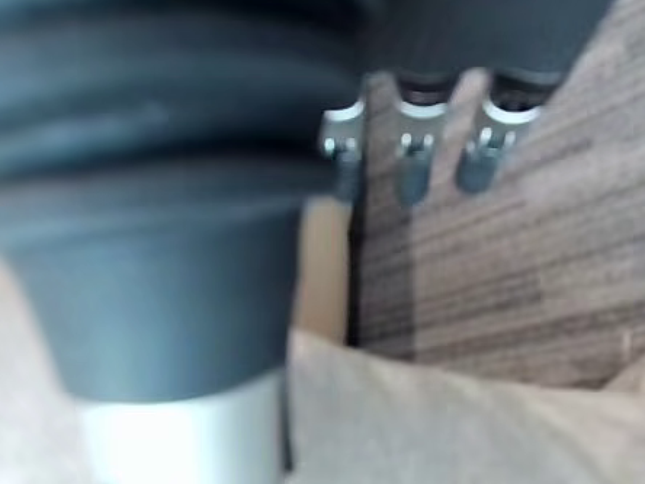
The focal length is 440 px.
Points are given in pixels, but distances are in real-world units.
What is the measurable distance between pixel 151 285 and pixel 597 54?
44.1cm

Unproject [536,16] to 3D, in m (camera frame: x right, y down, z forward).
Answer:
(0.035, -0.037, 0.076)

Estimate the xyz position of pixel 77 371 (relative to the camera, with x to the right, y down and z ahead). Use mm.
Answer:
(-30, 16, 54)

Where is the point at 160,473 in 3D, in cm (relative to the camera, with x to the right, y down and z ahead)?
(-2.2, 3.1, 5.6)

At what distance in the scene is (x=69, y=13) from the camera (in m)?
0.044

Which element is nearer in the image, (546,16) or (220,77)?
(220,77)

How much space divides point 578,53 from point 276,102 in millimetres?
66

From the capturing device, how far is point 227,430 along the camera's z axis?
5.6 cm

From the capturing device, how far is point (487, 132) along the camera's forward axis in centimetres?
13.1

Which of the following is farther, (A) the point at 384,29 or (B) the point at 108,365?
(A) the point at 384,29

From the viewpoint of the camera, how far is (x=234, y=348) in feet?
0.178

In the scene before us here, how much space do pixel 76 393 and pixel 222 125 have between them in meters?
0.039

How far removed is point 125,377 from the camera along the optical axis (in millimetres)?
52

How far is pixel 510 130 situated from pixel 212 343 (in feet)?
0.360

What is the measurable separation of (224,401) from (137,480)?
1.7 centimetres

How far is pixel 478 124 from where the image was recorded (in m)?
0.131

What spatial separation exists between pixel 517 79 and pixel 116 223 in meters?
0.091

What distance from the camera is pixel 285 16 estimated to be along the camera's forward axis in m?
0.050

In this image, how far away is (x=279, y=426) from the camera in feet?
0.207

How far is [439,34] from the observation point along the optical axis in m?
0.076
